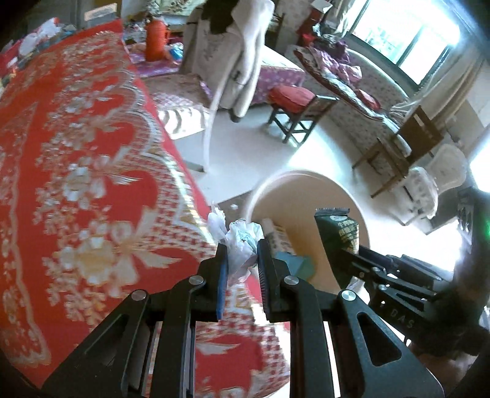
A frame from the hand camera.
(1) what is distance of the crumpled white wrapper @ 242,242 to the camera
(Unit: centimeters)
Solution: About 11.4 cm from the camera.
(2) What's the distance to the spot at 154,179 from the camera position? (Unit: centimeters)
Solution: 19.9 cm, roughly.
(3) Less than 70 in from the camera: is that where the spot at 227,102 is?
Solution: Yes.
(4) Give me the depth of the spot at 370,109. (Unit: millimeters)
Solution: The spot at 370,109 sits about 1572 mm away.
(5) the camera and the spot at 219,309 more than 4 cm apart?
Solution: Yes.
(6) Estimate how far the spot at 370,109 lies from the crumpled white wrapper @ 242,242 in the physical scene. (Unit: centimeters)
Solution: My estimate is 228.8 cm.
